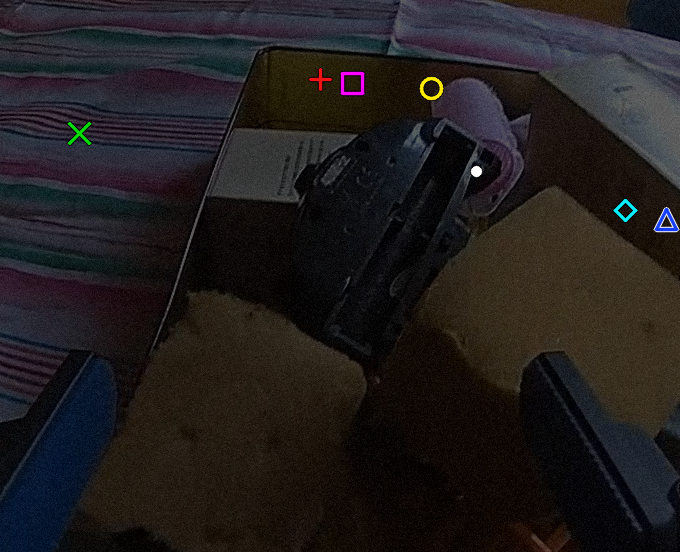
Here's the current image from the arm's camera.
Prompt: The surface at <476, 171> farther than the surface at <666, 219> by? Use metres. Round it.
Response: About 0.05 metres further away.

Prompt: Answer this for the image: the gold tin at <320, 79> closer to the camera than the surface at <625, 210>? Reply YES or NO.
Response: NO.

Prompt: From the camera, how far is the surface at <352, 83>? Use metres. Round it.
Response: It's 0.34 metres away.

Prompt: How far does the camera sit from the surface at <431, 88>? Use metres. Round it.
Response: That's 0.34 metres.

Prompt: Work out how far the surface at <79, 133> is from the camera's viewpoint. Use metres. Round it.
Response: 0.36 metres.

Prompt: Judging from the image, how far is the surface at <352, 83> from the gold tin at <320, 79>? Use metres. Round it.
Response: Looks like 0.02 metres.

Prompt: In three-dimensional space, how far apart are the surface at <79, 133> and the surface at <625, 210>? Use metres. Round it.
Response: About 0.31 metres apart.

